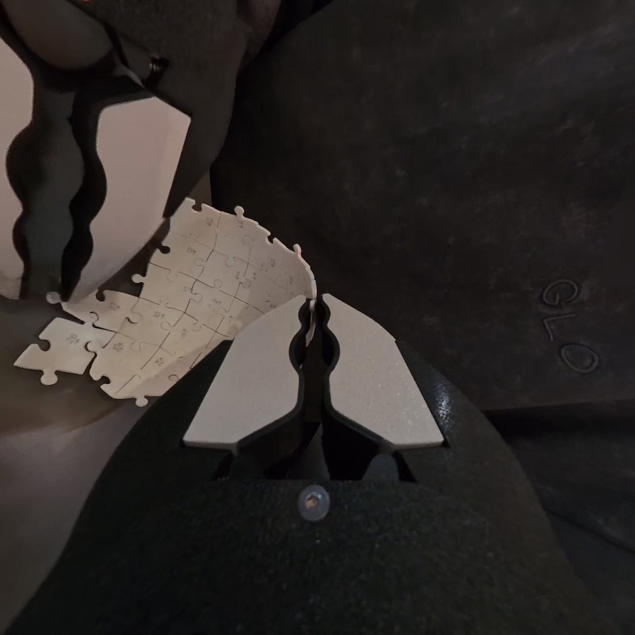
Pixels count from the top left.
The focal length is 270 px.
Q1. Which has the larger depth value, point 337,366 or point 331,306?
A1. point 331,306

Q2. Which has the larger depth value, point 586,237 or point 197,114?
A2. point 586,237

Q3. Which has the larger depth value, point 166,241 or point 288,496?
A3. point 166,241

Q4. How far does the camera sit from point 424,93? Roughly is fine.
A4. 19 centimetres

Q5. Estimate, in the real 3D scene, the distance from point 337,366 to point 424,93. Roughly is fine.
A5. 22 centimetres

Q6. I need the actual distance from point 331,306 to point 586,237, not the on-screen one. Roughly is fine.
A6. 19 centimetres

